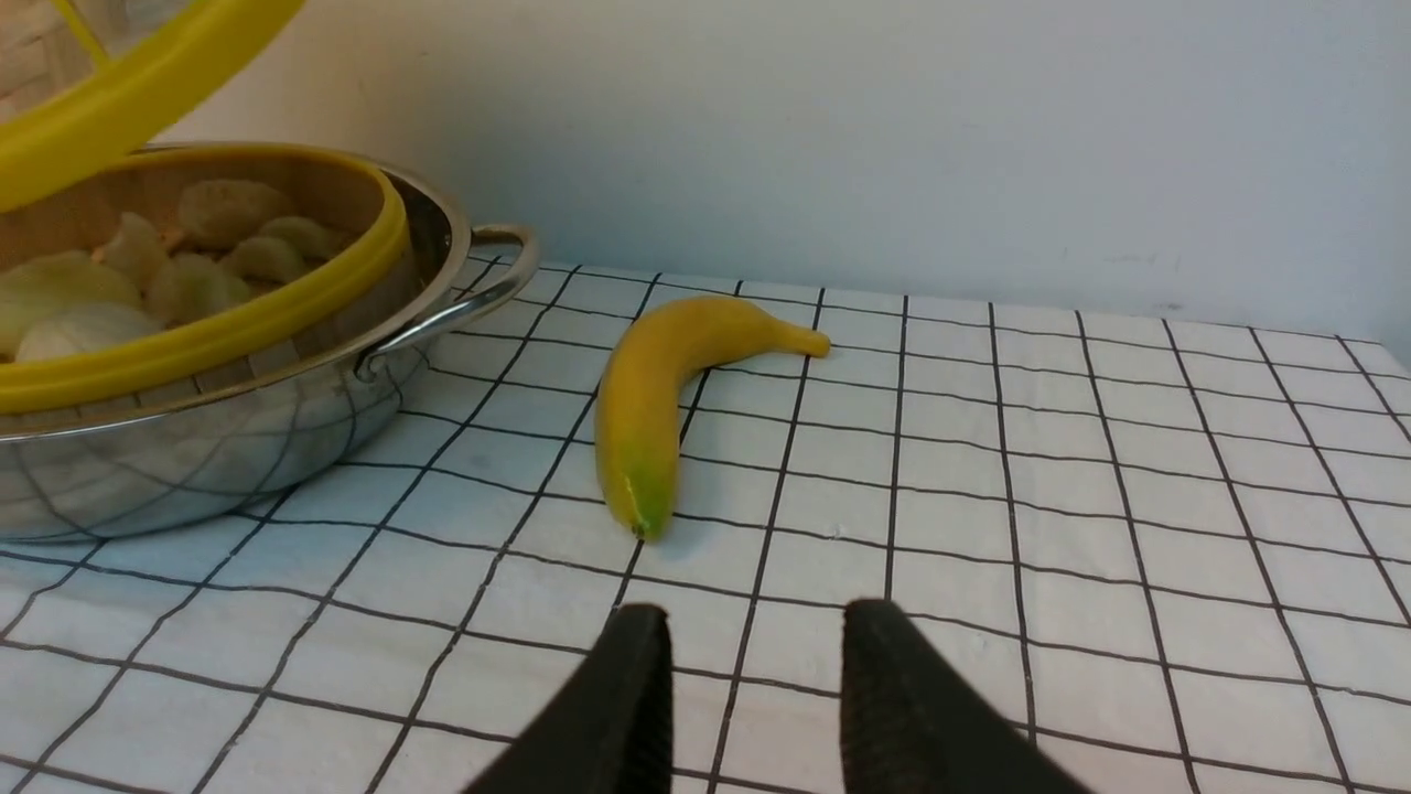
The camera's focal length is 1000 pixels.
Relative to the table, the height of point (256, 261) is 5.6 cm.
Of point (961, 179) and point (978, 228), point (978, 228) is lower.
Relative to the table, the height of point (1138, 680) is 0.0 cm.
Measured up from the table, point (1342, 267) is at 3.8 cm.
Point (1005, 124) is 10.0 cm above the table.
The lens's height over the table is 25.4 cm.
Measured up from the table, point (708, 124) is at 8.6 cm.
